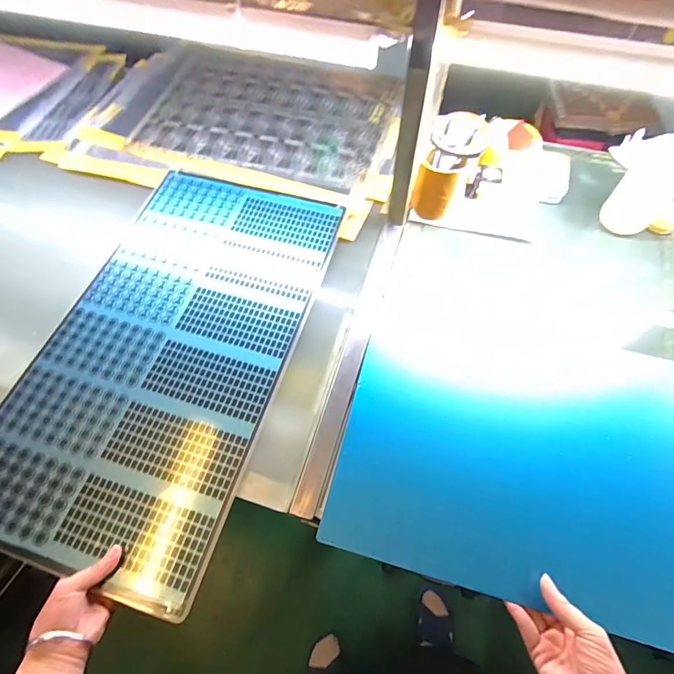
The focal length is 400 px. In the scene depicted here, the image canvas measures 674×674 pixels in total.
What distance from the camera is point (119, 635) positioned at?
0.991m

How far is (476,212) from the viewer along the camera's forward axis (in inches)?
28.35

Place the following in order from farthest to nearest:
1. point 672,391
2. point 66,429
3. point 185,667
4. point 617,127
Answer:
1. point 617,127
2. point 185,667
3. point 672,391
4. point 66,429

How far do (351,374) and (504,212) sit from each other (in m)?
0.429

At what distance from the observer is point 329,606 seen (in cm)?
113.5

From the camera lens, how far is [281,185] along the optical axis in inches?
28.59

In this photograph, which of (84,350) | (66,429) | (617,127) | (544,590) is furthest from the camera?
(617,127)

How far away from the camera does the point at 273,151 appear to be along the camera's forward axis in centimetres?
77.0

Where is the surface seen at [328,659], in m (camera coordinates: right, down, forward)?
(-0.022, 0.824, 1.016)

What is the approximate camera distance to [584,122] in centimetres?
129.5

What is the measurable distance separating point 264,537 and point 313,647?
306 millimetres

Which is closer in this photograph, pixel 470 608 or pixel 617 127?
pixel 470 608

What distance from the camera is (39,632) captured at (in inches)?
15.66

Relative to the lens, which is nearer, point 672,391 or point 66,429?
point 66,429

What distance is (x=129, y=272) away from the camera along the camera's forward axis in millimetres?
648

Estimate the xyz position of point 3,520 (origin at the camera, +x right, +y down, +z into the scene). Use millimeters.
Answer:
(-403, 221, 480)

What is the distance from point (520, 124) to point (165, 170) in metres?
0.663

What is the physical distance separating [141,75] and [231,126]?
0.313 metres

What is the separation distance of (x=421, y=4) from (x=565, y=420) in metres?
0.751

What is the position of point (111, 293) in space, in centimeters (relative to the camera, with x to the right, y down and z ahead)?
(-35.5, -6.8, 62.5)

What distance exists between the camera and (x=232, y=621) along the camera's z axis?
3.659ft

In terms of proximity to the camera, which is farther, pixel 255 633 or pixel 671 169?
pixel 255 633

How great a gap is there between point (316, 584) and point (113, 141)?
123.6 centimetres
